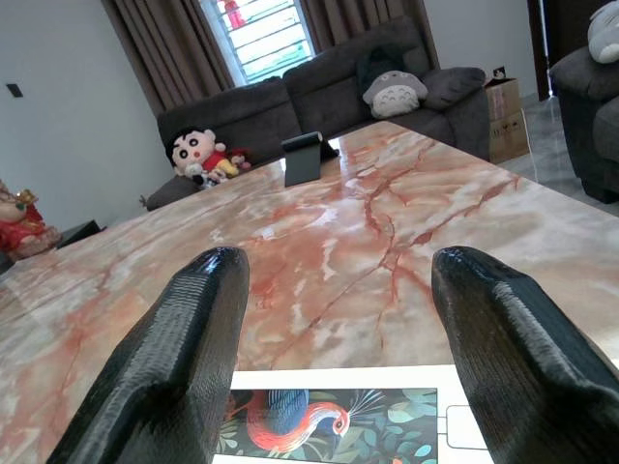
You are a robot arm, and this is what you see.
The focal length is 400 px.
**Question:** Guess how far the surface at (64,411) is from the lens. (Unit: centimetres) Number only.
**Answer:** 30.6

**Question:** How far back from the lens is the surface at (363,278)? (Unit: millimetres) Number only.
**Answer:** 321

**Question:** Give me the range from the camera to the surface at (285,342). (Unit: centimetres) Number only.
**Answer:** 28.4

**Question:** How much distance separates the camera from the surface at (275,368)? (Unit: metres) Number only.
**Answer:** 0.264

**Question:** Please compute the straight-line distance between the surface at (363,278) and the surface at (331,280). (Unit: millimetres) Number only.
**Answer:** 30

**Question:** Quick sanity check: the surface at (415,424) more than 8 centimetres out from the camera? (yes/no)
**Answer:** Yes.

